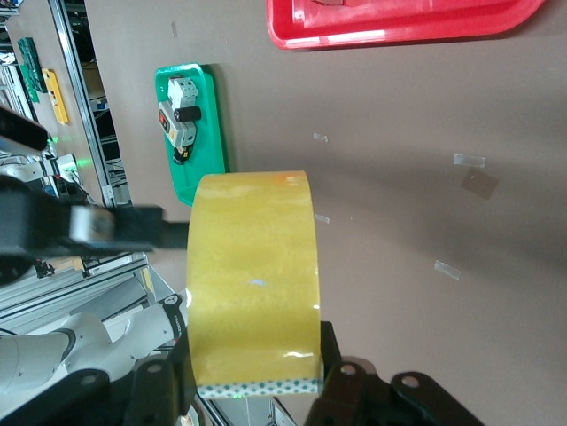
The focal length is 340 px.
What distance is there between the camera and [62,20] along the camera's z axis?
65.14 inches

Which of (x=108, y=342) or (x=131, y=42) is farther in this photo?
(x=131, y=42)

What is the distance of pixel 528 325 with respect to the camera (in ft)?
1.136

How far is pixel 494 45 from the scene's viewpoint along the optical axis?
299mm

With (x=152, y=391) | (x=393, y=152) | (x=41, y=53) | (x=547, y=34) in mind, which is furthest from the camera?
(x=41, y=53)

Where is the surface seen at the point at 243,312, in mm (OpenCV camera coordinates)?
(-15, 35, 121)

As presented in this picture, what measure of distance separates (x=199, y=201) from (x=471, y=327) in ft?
1.270

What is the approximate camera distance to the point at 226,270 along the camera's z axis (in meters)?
0.123

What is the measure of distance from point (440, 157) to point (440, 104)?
0.180 ft

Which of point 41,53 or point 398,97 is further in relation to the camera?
point 41,53

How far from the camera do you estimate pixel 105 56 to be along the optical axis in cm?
118.0

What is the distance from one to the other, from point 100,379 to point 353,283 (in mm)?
457

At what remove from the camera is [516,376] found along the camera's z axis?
372 millimetres

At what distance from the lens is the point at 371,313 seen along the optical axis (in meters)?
0.521

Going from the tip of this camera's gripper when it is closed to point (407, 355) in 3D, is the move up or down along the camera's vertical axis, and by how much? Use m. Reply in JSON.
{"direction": "down", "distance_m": 0.142}

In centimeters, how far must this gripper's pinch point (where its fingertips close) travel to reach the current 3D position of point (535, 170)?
28.9

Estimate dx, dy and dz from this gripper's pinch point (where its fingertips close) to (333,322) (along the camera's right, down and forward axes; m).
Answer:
(0.095, 0.130, 0.440)

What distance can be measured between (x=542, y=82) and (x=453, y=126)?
81mm

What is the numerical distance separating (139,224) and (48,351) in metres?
0.802

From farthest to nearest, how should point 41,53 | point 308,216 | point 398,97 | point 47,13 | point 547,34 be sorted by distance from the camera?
point 41,53 → point 47,13 → point 398,97 → point 547,34 → point 308,216

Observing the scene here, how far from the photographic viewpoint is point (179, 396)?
0.392ft

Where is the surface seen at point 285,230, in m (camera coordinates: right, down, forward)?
(0.000, 0.006, 0.129)

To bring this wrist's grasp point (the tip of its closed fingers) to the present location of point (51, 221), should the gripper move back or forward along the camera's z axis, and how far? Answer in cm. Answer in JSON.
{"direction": "forward", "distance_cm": 4.3}

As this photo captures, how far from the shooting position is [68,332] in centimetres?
86.2

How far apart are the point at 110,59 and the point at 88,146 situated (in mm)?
923

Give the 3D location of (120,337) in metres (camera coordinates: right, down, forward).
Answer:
(-0.437, 0.324, 0.897)
